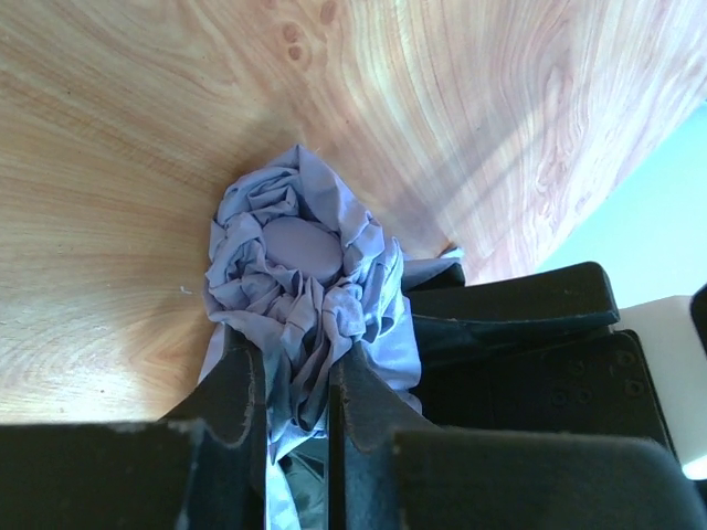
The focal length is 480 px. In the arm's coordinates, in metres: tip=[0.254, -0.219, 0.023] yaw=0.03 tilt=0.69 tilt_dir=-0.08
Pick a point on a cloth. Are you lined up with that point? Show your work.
Cloth: at (304, 276)
Where the gripper would land if it went straight down: (249, 269)
Offset right in the image ≈ -0.001 m
Offset up in the image ≈ 0.030 m
Image right, in the arm's axes = (cos(yaw), sin(yaw)) = (cos(0.03), sin(0.03)) = (1.000, 0.030)
Image up, in the arm's axes = (-sin(yaw), cos(yaw)) = (-0.030, 1.000)
Move = offset right × image right + offset up × image up = -0.001 × (1.000, 0.030) + 0.030 × (-0.030, 1.000) = (-0.002, 0.030) m
Target = tip + move = (0.254, -0.219) + (-0.002, 0.030) = (0.252, -0.189) m
Distance to move = √((-0.002)² + 0.030²) = 0.030 m
Lined up (within 0.02 m)? 0.030 ≥ 0.02, so no
